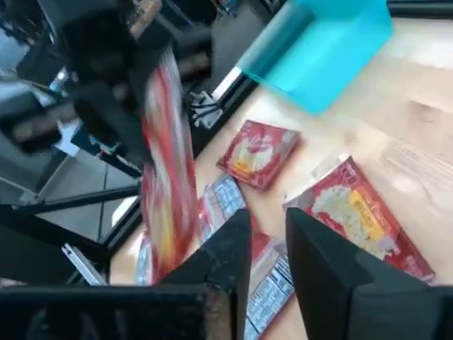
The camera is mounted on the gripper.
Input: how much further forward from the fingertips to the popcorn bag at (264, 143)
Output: The forward distance from the fingertips along the gripper's axis to the popcorn bag at (264, 143) is 39.5 cm.
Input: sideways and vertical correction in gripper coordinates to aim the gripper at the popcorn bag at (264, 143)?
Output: To line the gripper up with the popcorn bag at (264, 143) in its own frame, it should move 3.5 cm to the right and 8.9 cm down.
